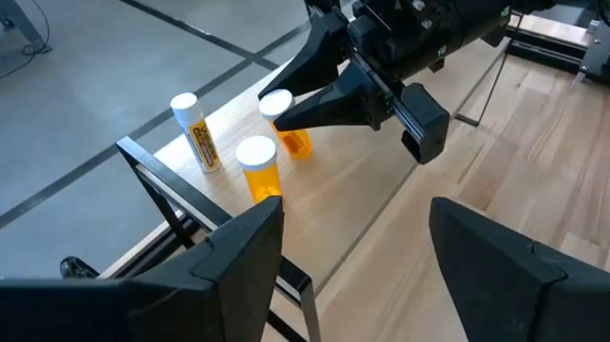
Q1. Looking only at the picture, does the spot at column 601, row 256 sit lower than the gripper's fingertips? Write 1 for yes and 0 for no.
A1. 1

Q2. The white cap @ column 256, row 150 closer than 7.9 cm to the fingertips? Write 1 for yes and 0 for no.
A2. 0

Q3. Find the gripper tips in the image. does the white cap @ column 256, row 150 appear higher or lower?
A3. higher

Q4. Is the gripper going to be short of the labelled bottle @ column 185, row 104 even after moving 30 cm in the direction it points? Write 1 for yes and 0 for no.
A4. 0

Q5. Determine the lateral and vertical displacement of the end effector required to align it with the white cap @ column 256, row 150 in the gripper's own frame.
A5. 6.1 cm left, then 2.0 cm down

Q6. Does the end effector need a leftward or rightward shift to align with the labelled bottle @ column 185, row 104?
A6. left

